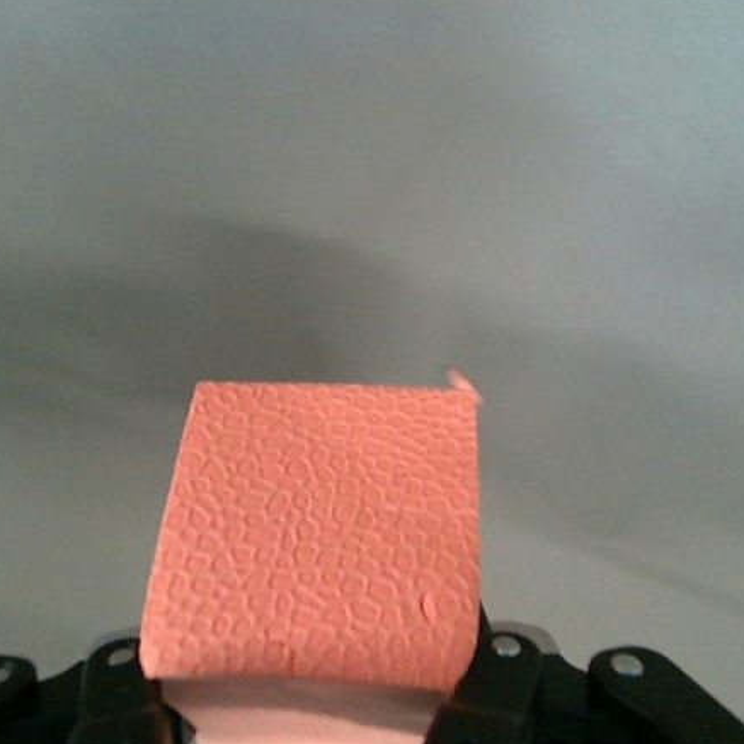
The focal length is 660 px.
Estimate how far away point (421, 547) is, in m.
0.12
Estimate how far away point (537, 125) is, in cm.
21.2
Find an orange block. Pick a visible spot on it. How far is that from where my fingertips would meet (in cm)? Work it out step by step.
Where the fingertips would meet: pixel (333, 586), depth: about 16.4 cm
Orange block: pixel (317, 557), depth: about 11.4 cm
Forward = object depth - fingertip depth = 11.4 - 16.4 = -5.0 cm
Right of the fingertips: about 0.1 cm
Down from the fingertips: about -2.3 cm
Distance = sqrt(forward^2 + right^2 + down^2) = sqrt((-5.0)^2 + 0.1^2 + (-2.3)^2) = 5.5 cm
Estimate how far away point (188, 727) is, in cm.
11.8
